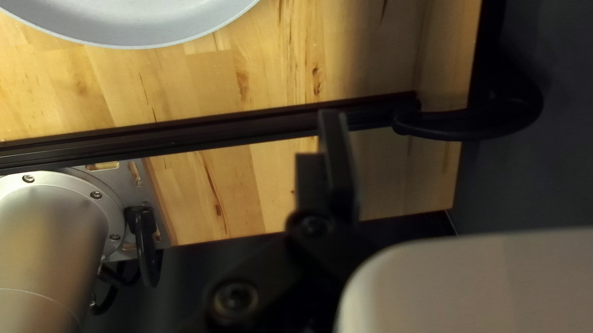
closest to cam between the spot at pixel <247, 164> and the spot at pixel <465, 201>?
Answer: The closer one is the spot at pixel <247, 164>.
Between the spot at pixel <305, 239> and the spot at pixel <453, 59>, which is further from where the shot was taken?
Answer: Farther: the spot at pixel <453, 59>
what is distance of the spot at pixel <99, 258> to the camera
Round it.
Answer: Approximately 42 centimeters.
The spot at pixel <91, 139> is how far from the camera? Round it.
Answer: Around 40 centimeters.
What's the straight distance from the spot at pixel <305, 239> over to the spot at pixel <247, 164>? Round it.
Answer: Roughly 35 centimeters.
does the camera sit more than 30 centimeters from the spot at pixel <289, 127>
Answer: Yes.
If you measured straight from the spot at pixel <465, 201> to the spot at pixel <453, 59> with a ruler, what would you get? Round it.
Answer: Best guess: 27 centimeters.
